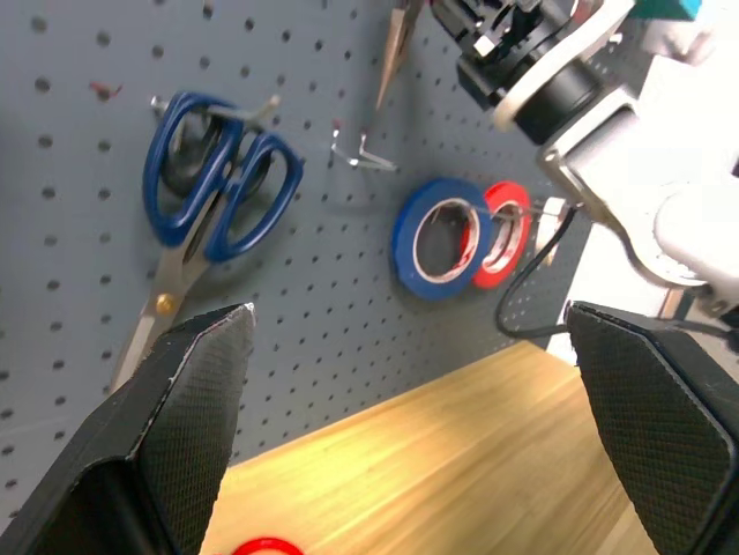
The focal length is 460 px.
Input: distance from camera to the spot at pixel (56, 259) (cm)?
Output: Approx. 24.6 cm.
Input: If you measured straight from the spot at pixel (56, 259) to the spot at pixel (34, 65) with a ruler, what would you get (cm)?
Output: Approx. 9.7 cm.
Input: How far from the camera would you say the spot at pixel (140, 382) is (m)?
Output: Approx. 0.068 m.
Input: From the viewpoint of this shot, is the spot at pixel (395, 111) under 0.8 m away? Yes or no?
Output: Yes.
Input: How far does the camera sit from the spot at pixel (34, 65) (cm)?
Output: Approx. 21.0 cm.
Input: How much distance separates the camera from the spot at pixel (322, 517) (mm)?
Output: Approx. 364 mm.
